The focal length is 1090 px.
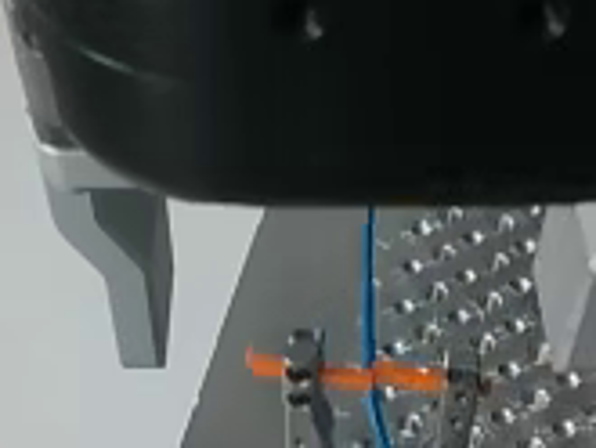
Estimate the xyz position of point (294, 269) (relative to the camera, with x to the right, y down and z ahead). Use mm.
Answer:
(-1, 17, 411)

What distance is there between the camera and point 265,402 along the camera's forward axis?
1.209 feet

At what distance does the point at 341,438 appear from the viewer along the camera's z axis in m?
0.360

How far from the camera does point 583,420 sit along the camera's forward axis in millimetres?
362

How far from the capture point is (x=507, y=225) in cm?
42.5

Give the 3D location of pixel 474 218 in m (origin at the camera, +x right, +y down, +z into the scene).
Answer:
(0.069, -0.002, 0.427)

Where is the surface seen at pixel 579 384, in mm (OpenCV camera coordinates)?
(96, 55, 372)

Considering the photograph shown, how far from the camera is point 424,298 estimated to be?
401 mm

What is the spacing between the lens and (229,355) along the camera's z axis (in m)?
0.383

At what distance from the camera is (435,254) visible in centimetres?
41.8

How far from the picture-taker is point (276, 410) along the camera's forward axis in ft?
1.201

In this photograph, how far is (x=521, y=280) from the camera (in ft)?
1.331
